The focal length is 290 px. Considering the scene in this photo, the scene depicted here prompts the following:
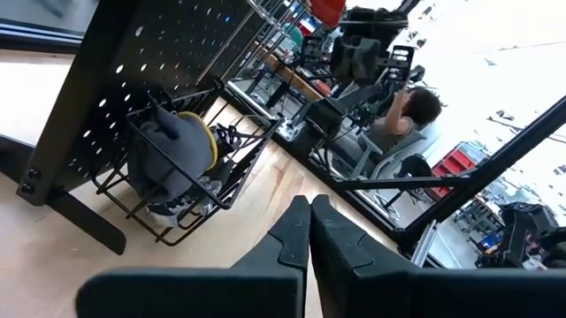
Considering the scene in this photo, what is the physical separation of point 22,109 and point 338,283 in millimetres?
347

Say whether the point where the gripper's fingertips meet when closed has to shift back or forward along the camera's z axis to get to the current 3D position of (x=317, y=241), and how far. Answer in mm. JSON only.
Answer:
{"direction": "back", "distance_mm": 24}

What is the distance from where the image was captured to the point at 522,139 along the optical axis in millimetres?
607

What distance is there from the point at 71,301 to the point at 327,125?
58.3 centimetres

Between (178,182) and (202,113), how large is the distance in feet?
0.683

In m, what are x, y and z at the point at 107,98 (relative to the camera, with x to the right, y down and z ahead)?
(-0.110, -0.039, 0.176)

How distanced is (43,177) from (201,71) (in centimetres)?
16.4

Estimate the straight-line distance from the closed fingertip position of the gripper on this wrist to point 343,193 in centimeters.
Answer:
63.9

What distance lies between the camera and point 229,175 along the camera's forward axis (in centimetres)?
33.2

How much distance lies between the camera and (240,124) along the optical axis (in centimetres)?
63.8

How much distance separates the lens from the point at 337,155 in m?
2.697

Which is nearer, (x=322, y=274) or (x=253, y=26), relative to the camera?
(x=322, y=274)

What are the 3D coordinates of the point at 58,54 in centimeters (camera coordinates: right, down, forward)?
(-30.3, -14.4, 37.9)

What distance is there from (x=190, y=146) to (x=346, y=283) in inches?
7.94

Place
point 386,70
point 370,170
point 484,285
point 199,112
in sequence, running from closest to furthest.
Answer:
1. point 484,285
2. point 199,112
3. point 386,70
4. point 370,170

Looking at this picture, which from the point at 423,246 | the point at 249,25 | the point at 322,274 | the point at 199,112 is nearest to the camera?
the point at 322,274

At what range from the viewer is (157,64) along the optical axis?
20.2 centimetres

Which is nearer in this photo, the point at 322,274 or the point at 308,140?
the point at 322,274

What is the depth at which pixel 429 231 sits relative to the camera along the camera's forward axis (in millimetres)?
698

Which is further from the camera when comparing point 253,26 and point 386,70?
point 386,70

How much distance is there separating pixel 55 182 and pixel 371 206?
2.298ft

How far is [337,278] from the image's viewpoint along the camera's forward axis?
0.067 m

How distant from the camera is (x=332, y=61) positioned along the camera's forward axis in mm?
471

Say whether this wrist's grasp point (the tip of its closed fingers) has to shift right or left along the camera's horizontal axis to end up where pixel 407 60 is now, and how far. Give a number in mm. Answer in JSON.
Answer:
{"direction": "right", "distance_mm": 187}

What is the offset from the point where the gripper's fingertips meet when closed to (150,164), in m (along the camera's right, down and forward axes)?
(-0.111, -0.017, 0.106)

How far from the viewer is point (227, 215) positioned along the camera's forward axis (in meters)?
0.361

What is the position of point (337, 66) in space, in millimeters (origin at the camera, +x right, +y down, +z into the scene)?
(86, -155, 466)
